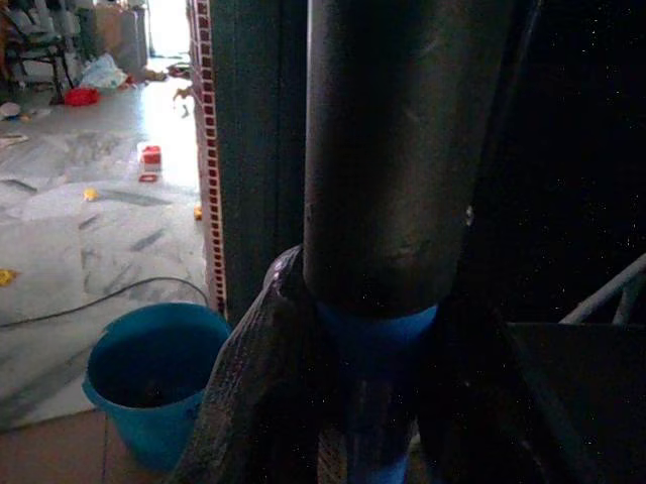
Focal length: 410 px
What's the front-to-back distance from the point at (x=412, y=282) to the point at (x=89, y=274), relative to the camera? Reply in plain English. -> The point at (x=89, y=274) is 131.2 centimetres farther back.
What distance is the point at (x=408, y=356) from the camera at? Reply in plain English. -> Around 6.9 centimetres.
Camera-to-point at (x=27, y=407) range? Reply in plain English. -> About 96.1 centimetres from the camera.
Distance to the point at (x=124, y=439) exceeds distance to the point at (x=329, y=352) by how much? Reply in plain English. -> Approximately 74.7 centimetres.
If you stretched a string from the point at (x=163, y=288) straight to the point at (x=124, y=439), how long would it be? Reply in plain English. -> Around 58.3 centimetres, point to point.
Distance from camera to the point at (x=163, y=288): does it exceed 300 centimetres? Write 1 for yes and 0 for no. -> 0
